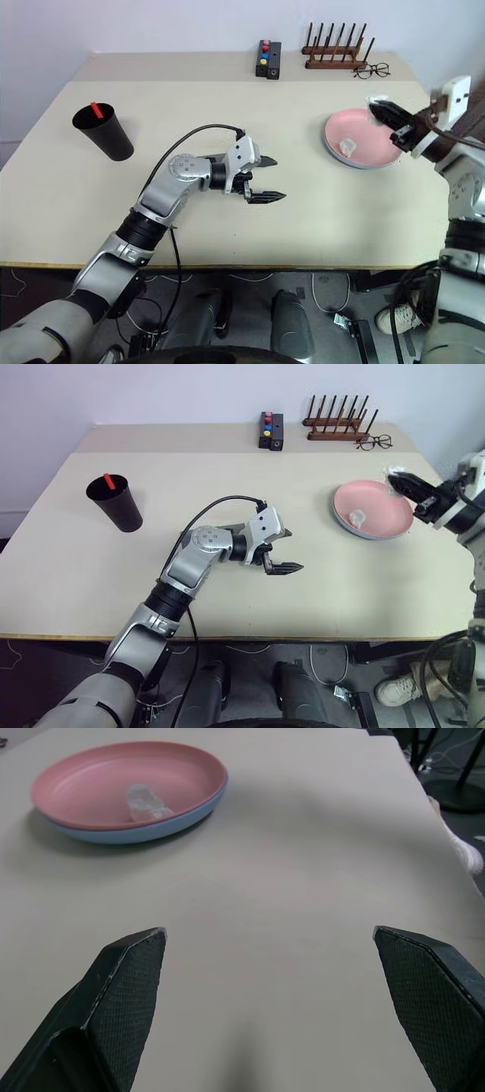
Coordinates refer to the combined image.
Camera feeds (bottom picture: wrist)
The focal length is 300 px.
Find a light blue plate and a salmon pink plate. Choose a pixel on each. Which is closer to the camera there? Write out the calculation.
Light blue plate: pixel (135, 832), depth ≈ 25.2 cm
Salmon pink plate: pixel (91, 781), depth ≈ 34.7 cm
Comparison: 25.2 < 34.7
Closer to the camera: light blue plate
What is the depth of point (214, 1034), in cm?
15.1
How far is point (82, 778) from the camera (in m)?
0.343
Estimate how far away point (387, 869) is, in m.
0.241
